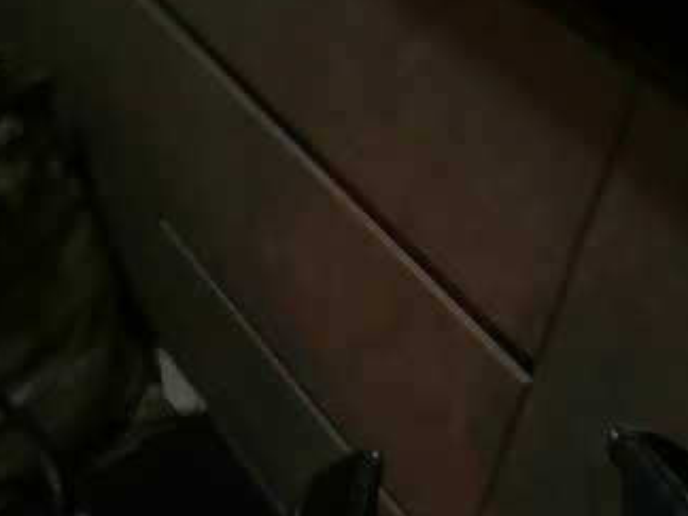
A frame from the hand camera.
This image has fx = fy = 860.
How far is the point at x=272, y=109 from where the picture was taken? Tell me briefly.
From where the picture was taken, the point at x=272, y=109 is about 569 millimeters away.

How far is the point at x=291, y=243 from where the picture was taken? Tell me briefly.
From where the picture was taken, the point at x=291, y=243 is about 613 millimeters away.

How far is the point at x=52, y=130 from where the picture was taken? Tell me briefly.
From where the picture was taken, the point at x=52, y=130 is about 979 millimeters away.

